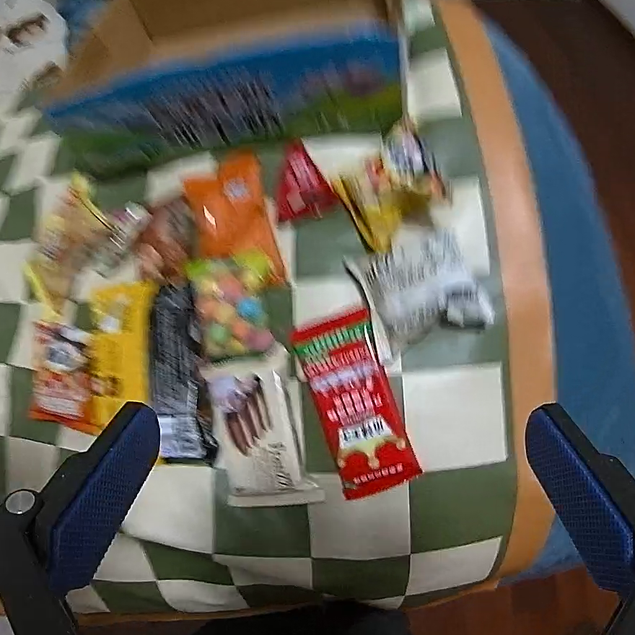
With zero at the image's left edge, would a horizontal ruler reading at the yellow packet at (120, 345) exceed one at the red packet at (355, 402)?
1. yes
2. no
2
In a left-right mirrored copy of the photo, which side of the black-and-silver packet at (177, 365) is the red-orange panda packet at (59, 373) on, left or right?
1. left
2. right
2
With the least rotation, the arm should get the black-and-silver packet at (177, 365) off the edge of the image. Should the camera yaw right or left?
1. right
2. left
1
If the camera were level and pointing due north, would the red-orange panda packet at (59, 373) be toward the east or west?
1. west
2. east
1
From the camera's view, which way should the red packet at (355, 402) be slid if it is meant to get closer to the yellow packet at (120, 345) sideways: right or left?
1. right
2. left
2
